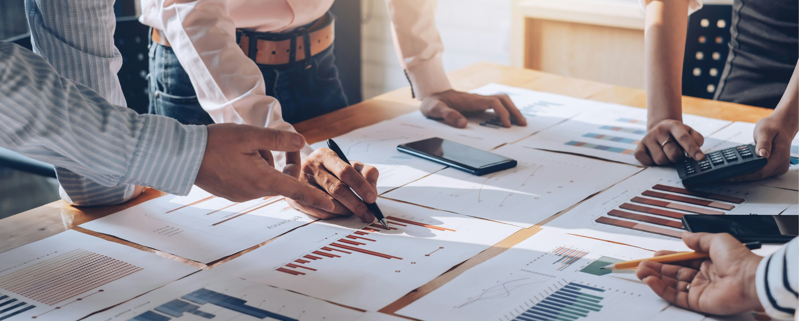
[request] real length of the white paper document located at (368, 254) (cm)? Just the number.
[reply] 30.2
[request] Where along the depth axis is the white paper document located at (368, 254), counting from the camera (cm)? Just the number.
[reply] 87.5
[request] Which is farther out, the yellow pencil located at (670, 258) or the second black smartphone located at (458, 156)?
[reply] second black smartphone
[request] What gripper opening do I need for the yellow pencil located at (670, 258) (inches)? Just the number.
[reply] 0.2
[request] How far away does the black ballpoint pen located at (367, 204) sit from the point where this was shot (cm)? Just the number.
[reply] 96.7
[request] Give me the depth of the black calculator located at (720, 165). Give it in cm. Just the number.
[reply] 101.8
